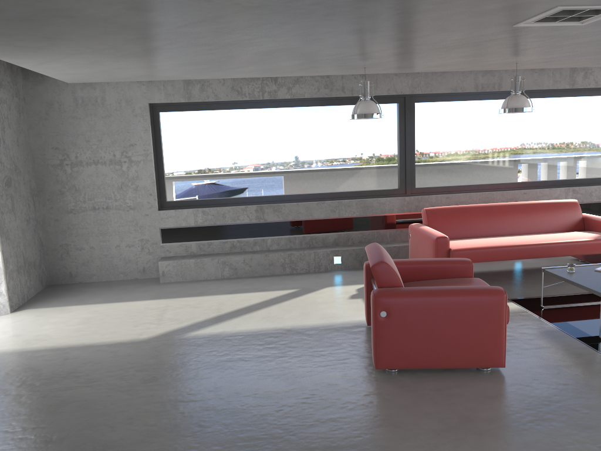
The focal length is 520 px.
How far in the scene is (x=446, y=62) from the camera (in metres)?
5.71

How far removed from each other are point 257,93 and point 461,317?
14.9 ft

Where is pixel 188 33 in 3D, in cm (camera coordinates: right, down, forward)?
(-78, -134, 363)

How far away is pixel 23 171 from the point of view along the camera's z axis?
6.78 metres

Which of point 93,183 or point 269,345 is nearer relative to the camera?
point 269,345

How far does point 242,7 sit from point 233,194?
473 centimetres

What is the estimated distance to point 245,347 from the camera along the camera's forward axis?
15.8 ft

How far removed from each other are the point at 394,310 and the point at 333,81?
429cm

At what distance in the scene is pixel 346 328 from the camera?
519cm

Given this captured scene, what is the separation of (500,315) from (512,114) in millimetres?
4863

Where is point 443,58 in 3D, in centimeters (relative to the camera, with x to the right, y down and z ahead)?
(148, -173, 539)

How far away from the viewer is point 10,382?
4.30m

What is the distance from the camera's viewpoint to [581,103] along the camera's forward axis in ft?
26.2

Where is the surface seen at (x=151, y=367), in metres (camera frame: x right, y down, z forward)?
(-1.28, 1.22, 4.48)

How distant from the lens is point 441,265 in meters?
4.98

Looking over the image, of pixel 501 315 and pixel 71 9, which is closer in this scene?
pixel 71 9

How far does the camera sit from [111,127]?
7139mm

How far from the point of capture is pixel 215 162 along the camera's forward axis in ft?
24.7

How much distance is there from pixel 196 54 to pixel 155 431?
3.03 metres

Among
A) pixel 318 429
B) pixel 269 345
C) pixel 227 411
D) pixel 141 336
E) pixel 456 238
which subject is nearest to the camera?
pixel 318 429

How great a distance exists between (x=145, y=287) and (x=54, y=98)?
111 inches

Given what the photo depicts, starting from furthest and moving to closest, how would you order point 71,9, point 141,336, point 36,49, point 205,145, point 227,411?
point 205,145 > point 141,336 > point 36,49 > point 227,411 > point 71,9

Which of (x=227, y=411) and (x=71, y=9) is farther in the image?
(x=227, y=411)
